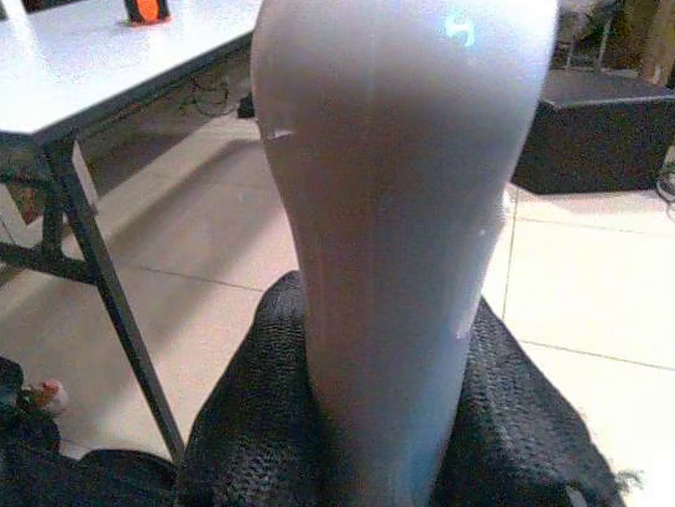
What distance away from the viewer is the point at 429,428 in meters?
0.060

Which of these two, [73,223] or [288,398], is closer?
[288,398]

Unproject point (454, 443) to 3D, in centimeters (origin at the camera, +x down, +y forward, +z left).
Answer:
(2.4, 6.5, -1.5)

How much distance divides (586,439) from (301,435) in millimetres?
35

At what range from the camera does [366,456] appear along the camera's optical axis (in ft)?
0.207

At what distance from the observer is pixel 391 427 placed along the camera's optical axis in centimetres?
6.0

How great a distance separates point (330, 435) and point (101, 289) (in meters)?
0.631

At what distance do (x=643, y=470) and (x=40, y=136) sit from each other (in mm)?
983

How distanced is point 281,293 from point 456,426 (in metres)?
0.032

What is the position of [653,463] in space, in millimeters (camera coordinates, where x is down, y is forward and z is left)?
(346, 847, -521)

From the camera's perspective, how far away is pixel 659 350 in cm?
103.6

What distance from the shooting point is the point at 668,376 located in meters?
0.984

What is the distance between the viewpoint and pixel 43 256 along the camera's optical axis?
2.135 ft

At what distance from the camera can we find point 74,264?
0.627 meters

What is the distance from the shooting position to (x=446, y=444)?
0.065 m

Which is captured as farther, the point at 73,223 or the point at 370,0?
the point at 73,223

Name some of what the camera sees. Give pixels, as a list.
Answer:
- pale rounded broom handle (398, 213)
